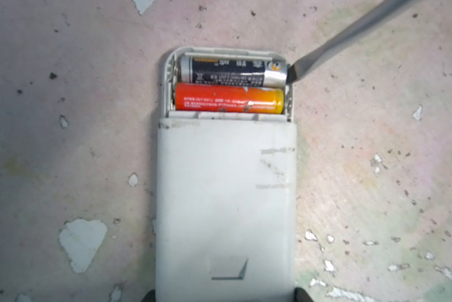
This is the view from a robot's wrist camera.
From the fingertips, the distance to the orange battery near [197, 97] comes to 7.6 cm.
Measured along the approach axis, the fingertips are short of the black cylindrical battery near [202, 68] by 4.0 cm.
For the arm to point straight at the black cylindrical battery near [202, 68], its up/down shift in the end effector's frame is 7.8 cm up.
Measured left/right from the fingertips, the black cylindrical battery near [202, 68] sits 0.8 cm left.
